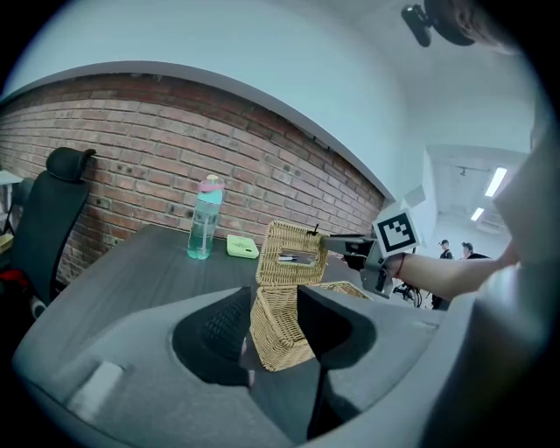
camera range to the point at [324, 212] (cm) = 84
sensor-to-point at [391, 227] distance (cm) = 17
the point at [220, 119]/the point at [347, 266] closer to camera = point at [220, 119]
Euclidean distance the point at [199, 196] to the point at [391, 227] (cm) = 47
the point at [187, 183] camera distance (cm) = 51
